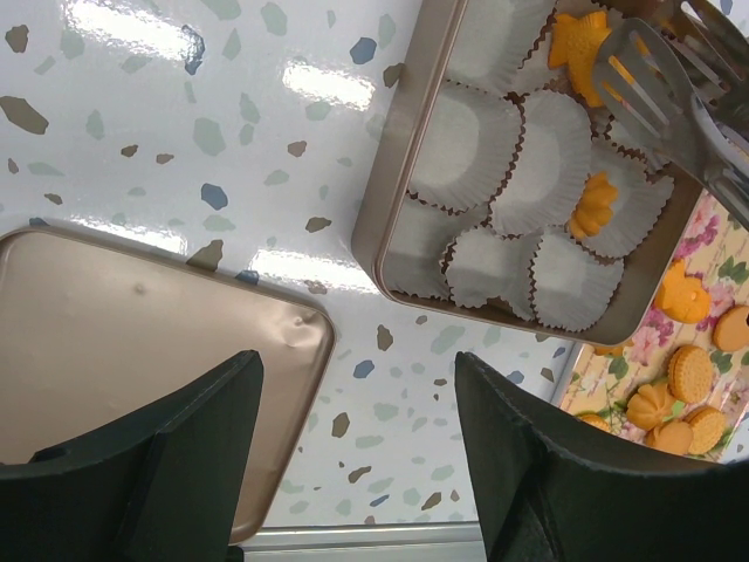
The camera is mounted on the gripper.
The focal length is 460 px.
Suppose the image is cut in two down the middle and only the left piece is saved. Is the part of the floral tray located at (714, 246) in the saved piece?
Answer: no
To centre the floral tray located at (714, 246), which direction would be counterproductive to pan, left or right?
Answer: left
